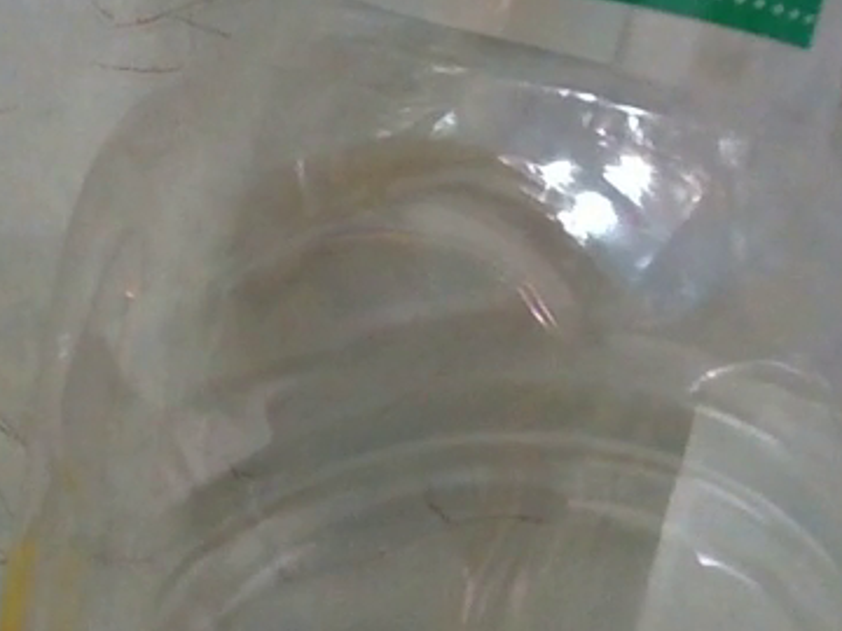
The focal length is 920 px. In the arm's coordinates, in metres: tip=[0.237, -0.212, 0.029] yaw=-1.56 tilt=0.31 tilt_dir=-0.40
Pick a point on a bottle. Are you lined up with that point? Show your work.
Bottle: pixel (506, 447)
Where the gripper would land: (370, 532)
Error right in the picture ≈ 0.015 m
Error up in the picture ≈ 0.010 m
Picture right, in the arm's axes = (cos(yaw), sin(yaw)) = (cos(-1.56), sin(-1.56)) = (0.011, -1.000)
Picture up, in the arm's axes = (-sin(yaw), cos(yaw)) = (1.000, 0.011)
Move = error right × picture right + error up × picture up = 0.015 × (0.011, -1.000) + 0.010 × (1.000, 0.011) = (0.010, -0.015) m
New position = tip + move = (0.237, -0.212) + (0.010, -0.015) = (0.247, -0.227) m
Distance to move = √(0.010² + (-0.015)²) = 0.018 m
Lined up (within 0.02 m)? 0.018 < 0.02, so yes
